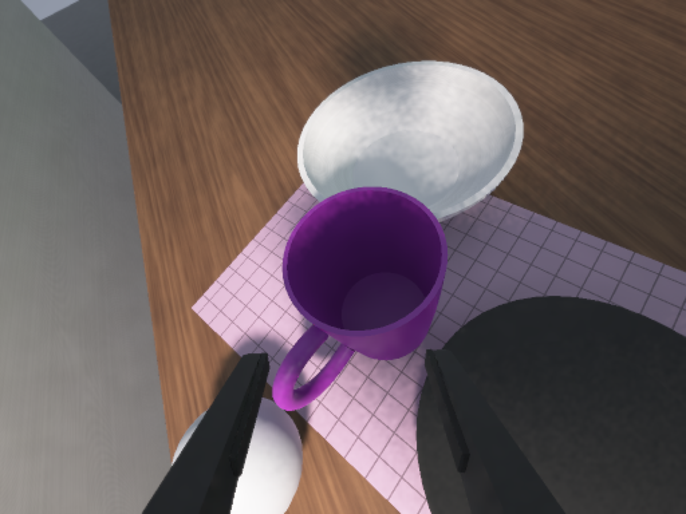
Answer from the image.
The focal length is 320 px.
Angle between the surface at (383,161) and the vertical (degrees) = 90
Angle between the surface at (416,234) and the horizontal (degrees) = 87
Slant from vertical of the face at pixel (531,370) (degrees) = 90
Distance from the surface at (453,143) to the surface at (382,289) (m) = 0.14
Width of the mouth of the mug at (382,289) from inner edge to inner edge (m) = 0.07
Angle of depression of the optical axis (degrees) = 60
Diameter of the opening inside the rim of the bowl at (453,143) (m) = 0.15
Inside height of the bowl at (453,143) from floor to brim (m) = 0.04
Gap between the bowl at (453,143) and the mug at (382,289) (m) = 0.01
